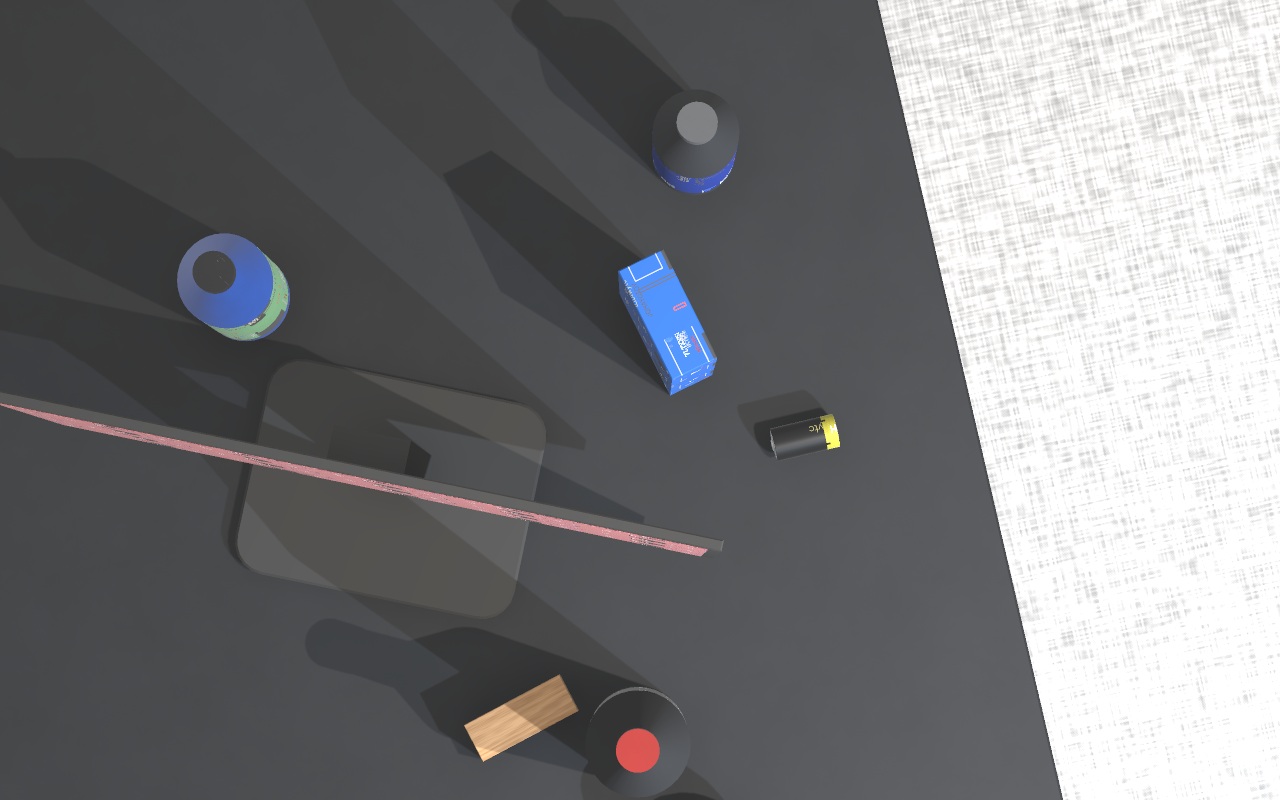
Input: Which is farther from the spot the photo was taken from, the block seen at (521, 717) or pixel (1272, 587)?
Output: Pixel (1272, 587)
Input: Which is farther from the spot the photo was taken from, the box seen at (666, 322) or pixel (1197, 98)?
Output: Pixel (1197, 98)
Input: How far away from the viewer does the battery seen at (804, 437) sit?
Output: About 9.0 feet
